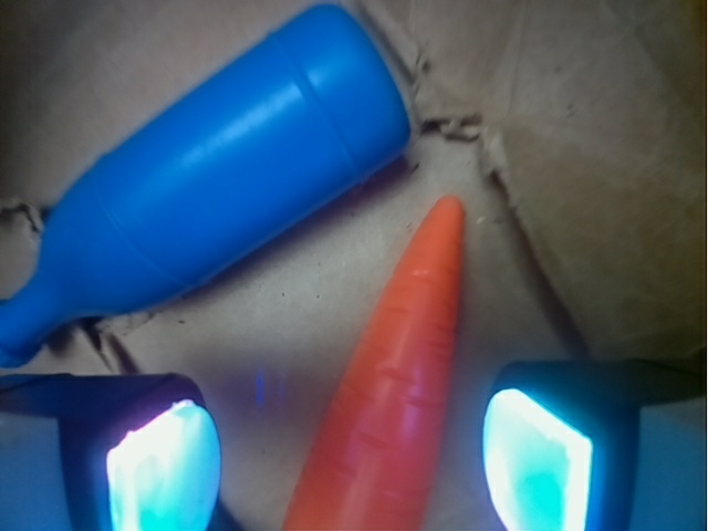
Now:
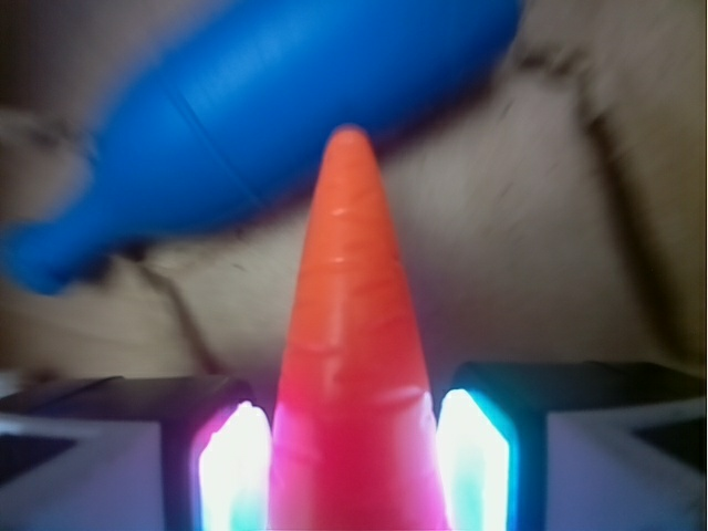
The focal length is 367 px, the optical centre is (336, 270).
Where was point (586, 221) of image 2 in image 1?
[498, 264]
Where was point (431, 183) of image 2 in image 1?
[352, 235]
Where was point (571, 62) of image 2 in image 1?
[473, 118]
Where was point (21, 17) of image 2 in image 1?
out of view
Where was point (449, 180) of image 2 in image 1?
[368, 233]
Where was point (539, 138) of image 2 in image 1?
[448, 190]
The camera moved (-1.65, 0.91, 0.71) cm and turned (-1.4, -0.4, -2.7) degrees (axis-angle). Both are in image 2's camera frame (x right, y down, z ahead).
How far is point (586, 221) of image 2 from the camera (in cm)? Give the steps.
Same point in image 1: (498, 264)
Lens distortion: too large to triangulate
Depth ≈ 7.8 cm
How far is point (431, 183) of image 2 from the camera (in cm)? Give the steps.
Same point in image 1: (352, 235)
Lens distortion: small
Corrected for the turn = (352, 235) rotated by (1.4, 0.4, 2.7) degrees = (356, 227)
Parallax in x = 356 - 431 = -75 px
Pixels from centre = 356 - 336 = 20 px
Depth = (focal length × move right - pixels from centre × move ahead) / parallax = (367 × (-1.65) - 20 × 0.71) / (-75) = (-605.55 - 14.2) / (-75) = -619.75 / (-75) = 8.3 cm
